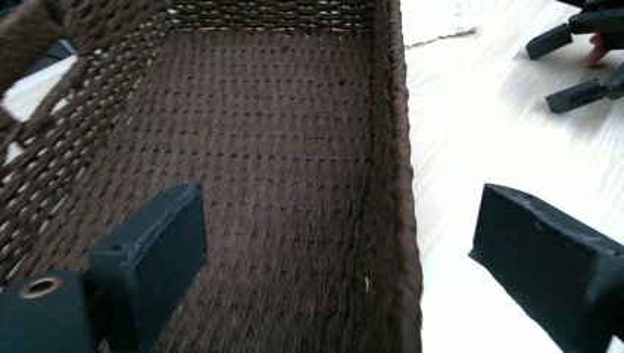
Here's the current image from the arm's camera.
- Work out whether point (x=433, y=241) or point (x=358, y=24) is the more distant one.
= point (x=358, y=24)
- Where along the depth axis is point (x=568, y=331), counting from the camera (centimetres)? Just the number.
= 7
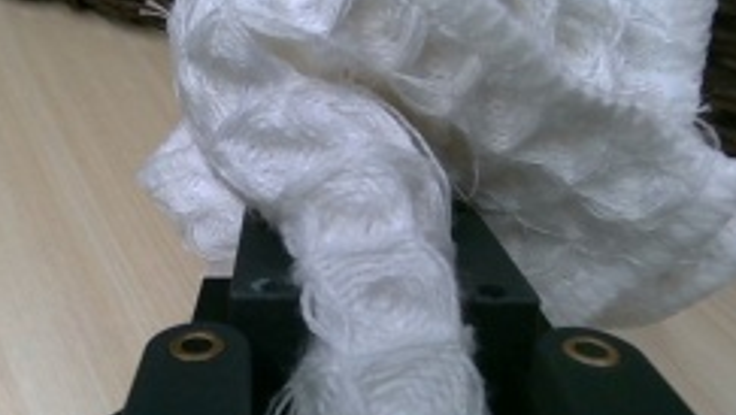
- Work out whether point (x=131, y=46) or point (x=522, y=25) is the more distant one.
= point (x=131, y=46)
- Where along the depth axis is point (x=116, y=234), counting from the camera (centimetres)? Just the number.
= 19
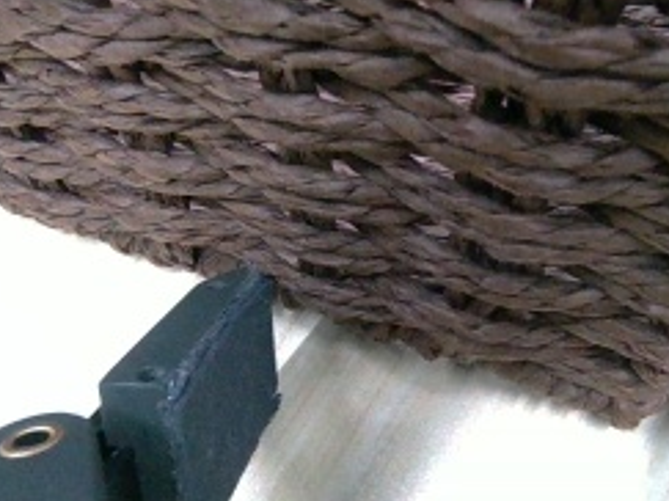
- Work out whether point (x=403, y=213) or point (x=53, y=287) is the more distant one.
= point (x=53, y=287)
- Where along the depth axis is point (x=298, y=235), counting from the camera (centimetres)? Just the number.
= 8
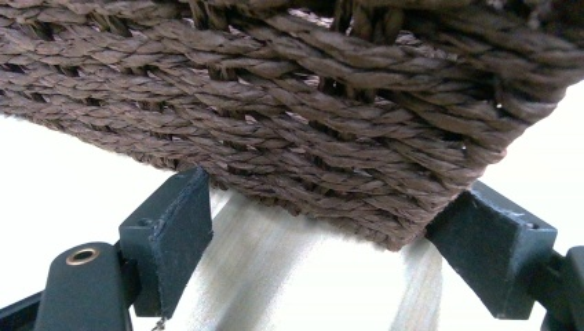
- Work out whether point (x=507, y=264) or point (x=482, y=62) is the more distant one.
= point (x=507, y=264)
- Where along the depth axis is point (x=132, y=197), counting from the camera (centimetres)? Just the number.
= 11
